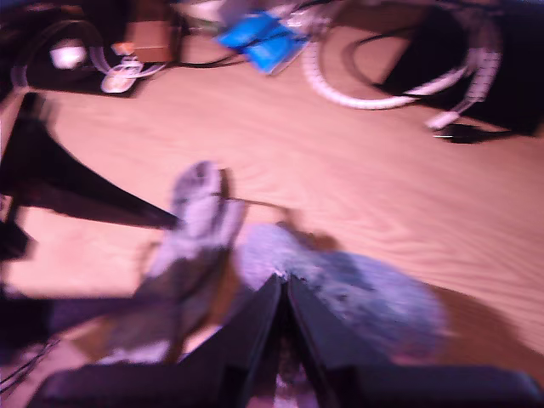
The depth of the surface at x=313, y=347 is 8 centimetres.
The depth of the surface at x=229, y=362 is 8 centimetres.
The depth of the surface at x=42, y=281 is 50 centimetres.
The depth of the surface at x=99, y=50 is 65 centimetres.
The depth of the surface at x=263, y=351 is 9 centimetres.
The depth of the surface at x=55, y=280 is 49 centimetres.
